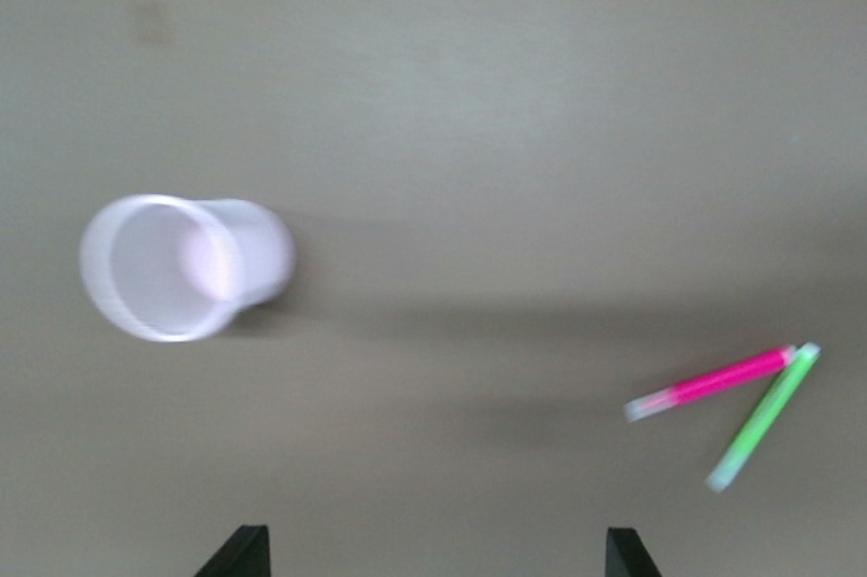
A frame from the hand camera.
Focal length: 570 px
Q: Let me know the depth of the lime-green marker at pixel (792, 376). I need it in inches. Leave out the unit.
A: 17
